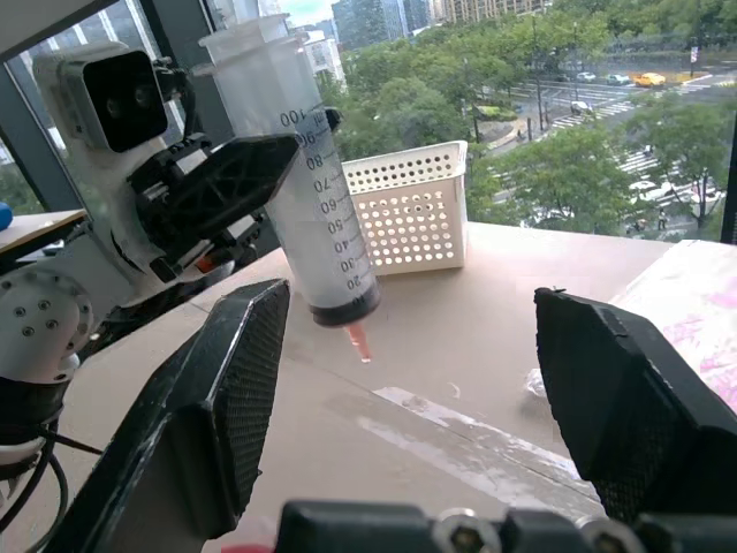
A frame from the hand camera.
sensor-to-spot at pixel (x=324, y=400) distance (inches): 17.0
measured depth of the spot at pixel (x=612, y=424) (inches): 2.8
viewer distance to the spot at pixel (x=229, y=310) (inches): 3.1
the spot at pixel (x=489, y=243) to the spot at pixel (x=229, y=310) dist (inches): 21.2
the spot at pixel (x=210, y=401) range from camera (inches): 2.4
